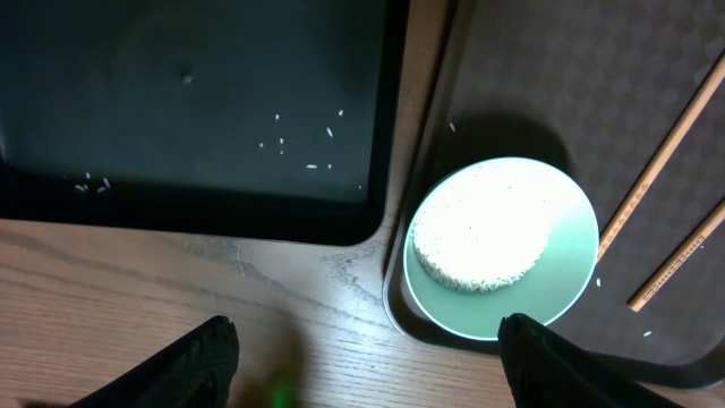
<question>Find the left/right offset of the brown tray located at [570, 77] relative to the tips of the gripper.
A. left 0.133 m
B. right 0.133 m</question>
<answer>B. right 0.133 m</answer>
<question>how far ahead of the gripper tips is the black tray located at [150, 85] along its axis
A. 0.172 m
B. 0.347 m</question>
<answer>A. 0.172 m</answer>
<question>Determine if the black tray located at [150, 85] is positioned left of the end effector.
A. No
B. Yes</question>
<answer>B. Yes</answer>
